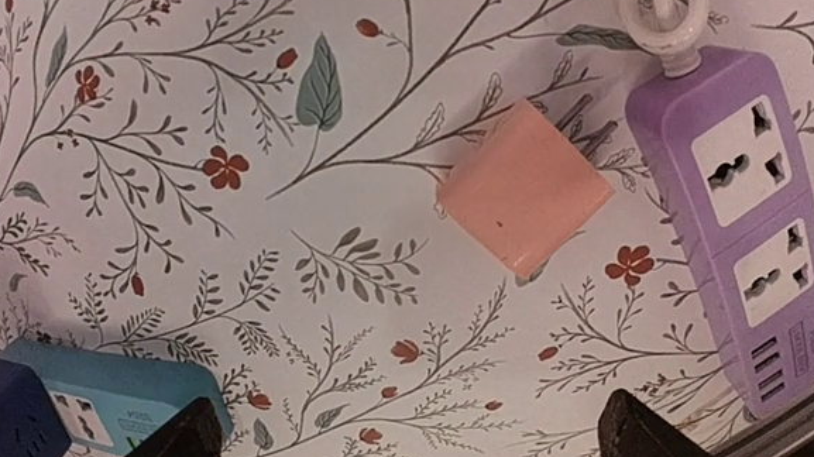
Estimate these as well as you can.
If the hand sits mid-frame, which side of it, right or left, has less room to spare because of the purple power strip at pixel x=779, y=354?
right
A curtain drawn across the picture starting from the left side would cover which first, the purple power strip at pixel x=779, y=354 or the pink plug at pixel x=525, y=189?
the pink plug
